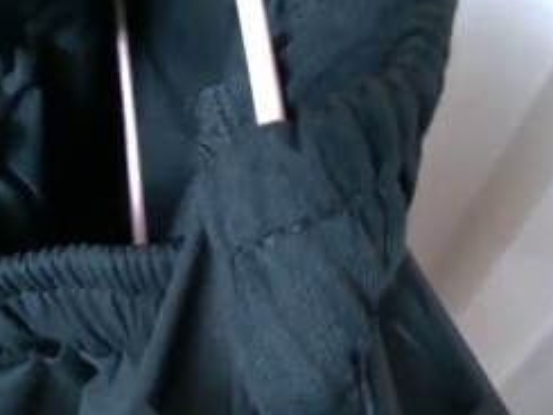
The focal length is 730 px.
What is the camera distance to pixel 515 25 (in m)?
0.72

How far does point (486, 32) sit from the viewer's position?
747mm

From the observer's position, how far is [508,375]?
100.5cm

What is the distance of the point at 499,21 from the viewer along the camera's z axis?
2.397 feet

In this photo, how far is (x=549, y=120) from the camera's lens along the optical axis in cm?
75.2

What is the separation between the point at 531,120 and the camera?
0.77 metres

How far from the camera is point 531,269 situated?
0.88m

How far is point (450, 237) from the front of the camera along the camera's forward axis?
942 millimetres

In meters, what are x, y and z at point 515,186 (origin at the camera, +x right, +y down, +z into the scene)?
(0.264, -0.023, 0.823)

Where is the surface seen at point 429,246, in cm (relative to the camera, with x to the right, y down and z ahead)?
(20.1, 5.3, 97.3)

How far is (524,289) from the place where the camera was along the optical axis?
90.2cm
